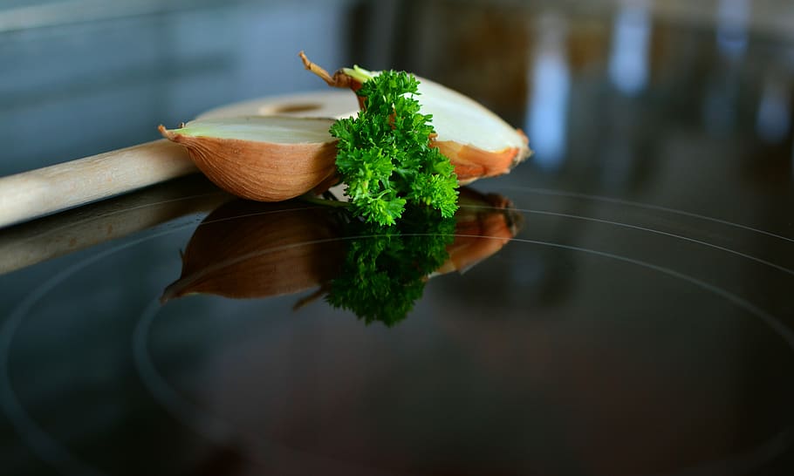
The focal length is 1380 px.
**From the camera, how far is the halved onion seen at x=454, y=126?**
around 46.0 cm

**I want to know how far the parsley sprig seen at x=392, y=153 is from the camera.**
around 43.1 cm

